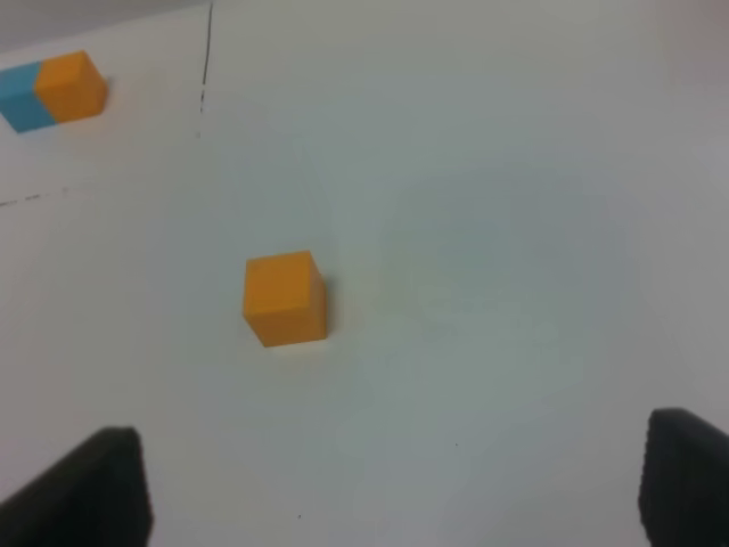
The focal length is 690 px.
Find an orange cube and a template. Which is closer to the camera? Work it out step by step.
Orange cube: at (286, 296), depth ≈ 34.7 cm
Template: at (51, 90), depth ≈ 49.8 cm
Depths: 34.7 < 49.8
Closer: orange cube
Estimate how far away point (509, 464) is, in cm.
31.4
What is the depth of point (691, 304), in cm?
34.8
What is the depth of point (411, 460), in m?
0.322
